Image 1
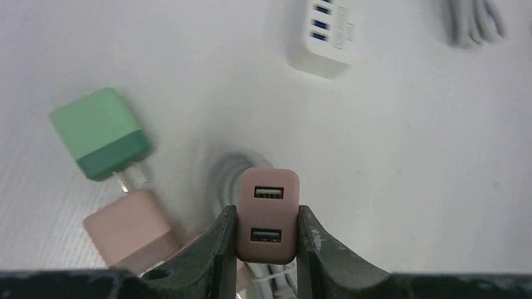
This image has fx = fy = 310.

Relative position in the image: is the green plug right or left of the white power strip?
left
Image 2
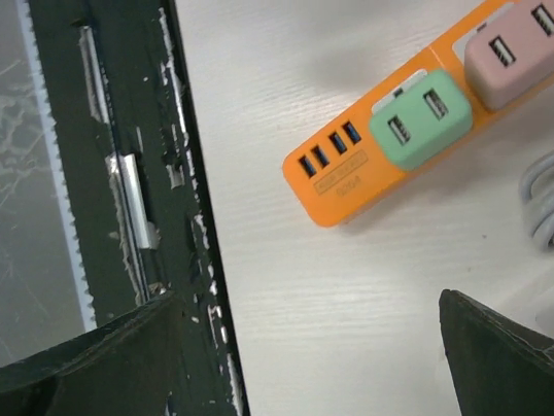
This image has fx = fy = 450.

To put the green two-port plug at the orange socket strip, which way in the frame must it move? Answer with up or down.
down
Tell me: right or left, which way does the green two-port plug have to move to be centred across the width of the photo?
left
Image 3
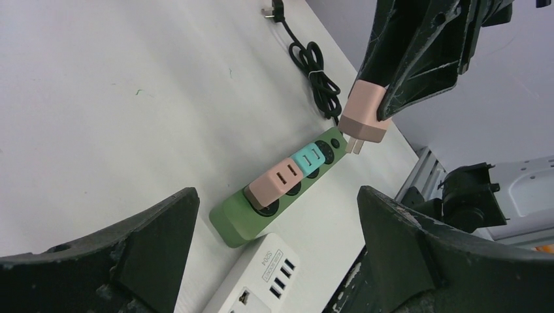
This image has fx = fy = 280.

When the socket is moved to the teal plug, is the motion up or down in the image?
up
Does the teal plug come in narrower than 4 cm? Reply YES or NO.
YES
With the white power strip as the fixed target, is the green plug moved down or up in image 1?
up
